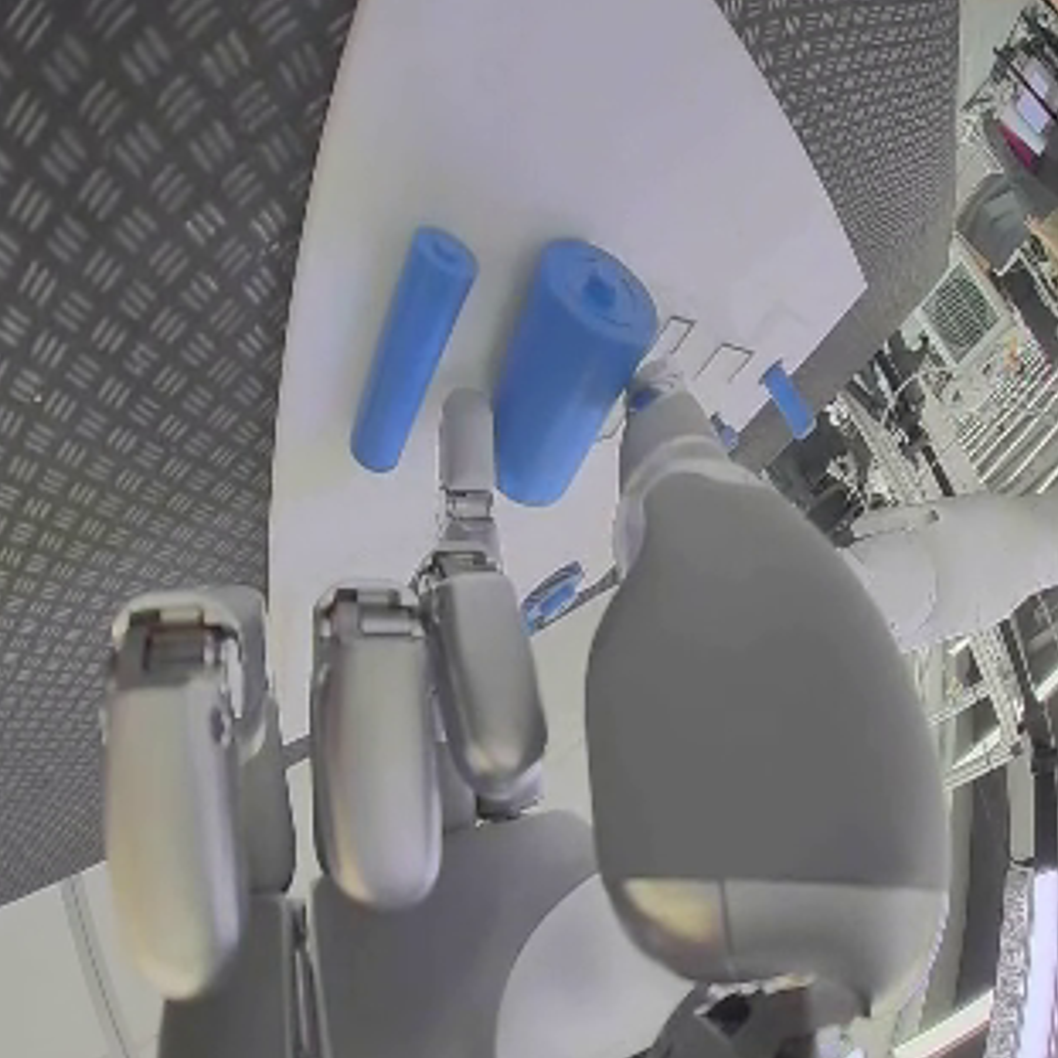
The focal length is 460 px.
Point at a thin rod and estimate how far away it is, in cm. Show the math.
Position in the image: (409, 345)
Edge pixels: (372, 470), (450, 235)
Size in pixels = √((450 - 372)² + (470 - 235)²) = 248 px
Physical size ≈ 5.0 cm
Depth = focal length · physical size / size in pixels = 460 · 5.0 / 248 = 9.3 cm
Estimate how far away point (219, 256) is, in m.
0.067
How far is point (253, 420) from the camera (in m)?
0.100
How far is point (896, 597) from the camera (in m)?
0.329
